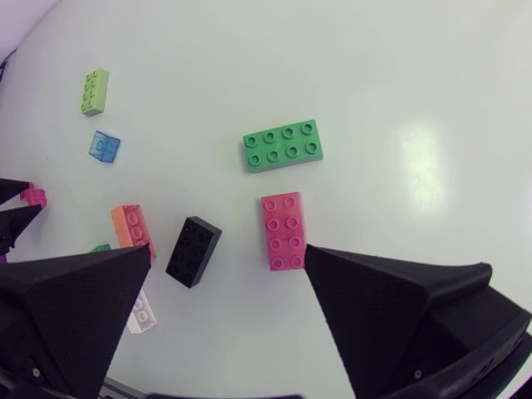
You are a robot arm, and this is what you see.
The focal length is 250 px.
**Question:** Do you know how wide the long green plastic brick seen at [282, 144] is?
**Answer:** About 3.2 cm.

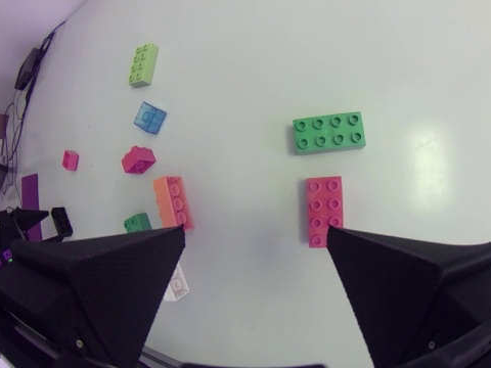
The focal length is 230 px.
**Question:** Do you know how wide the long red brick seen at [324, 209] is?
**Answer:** About 3.2 cm.

